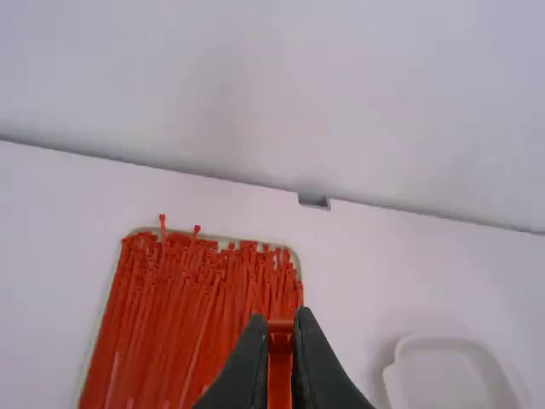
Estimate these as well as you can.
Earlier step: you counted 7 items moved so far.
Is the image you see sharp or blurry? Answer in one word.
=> Blurry
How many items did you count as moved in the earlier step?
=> 7 items
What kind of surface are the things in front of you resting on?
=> They are resting on a plain, white, flat surface.
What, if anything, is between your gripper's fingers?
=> A red, stick-like object is between the gripper's fingers.
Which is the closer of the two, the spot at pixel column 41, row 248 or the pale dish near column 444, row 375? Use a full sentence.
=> Weighing the spot at pixel column 41, row 248 against the pale dish near column 444, row 375 for camera distance, the nearer is the spot at pixel column 41, row 248.
